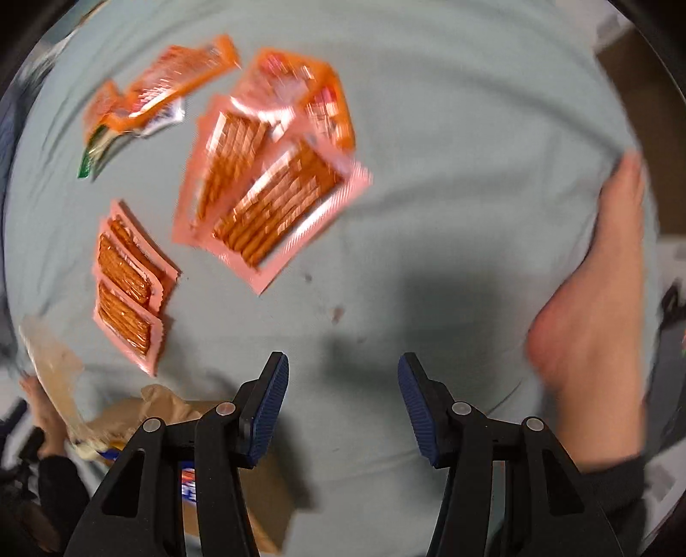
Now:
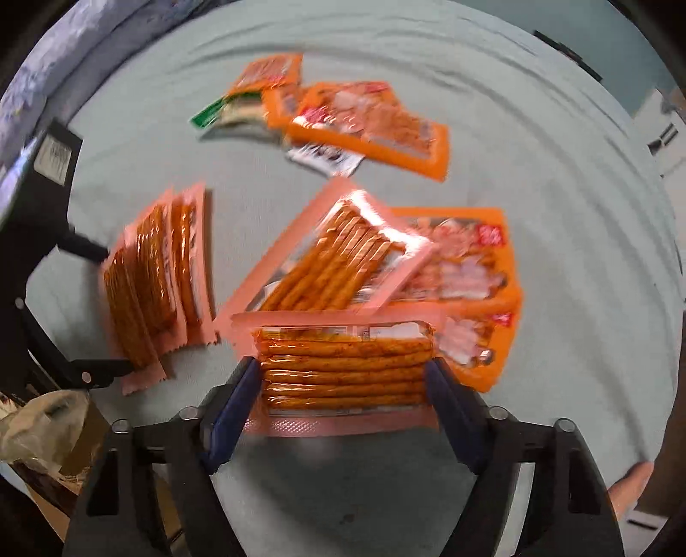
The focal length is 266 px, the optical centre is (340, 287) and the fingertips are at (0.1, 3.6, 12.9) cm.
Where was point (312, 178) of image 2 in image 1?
[166, 132]
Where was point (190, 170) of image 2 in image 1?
[102, 201]
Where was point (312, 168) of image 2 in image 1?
[162, 128]
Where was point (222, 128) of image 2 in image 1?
[99, 163]
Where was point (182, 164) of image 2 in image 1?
[95, 203]
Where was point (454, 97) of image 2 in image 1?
[221, 13]
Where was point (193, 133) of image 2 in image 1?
[86, 182]
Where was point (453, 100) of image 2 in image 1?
[222, 15]
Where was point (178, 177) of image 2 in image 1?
[100, 211]
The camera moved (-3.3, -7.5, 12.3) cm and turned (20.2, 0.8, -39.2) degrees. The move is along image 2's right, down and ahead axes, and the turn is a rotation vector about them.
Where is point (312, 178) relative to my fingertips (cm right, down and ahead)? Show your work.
Same point in image 1: (166, 132)
Lens distortion: too large to triangulate
Estimated depth ≈ 15.6 cm
Right of the camera ≈ -1.7 cm
Down from the camera ≈ -6.9 cm
From the fingertips = (right, down, depth) - fingertips = (-1.7, -6.9, 15.6) - (0.1, 3.6, 12.9) = (-1.8, -10.5, 2.7) cm
Would closing now pinch that exact spot? no
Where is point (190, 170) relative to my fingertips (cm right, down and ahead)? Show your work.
Same point in image 1: (102, 201)
Lens distortion: too large to triangulate
Estimated depth ≈ 14.4 cm
Right of the camera ≈ -10.0 cm
Down from the camera ≈ -7.8 cm
From the fingertips = (right, down, depth) - fingertips = (-10.0, -7.8, 14.4) - (0.1, 3.6, 12.9) = (-10.1, -11.4, 1.5) cm
Would closing now pinch that exact spot? no
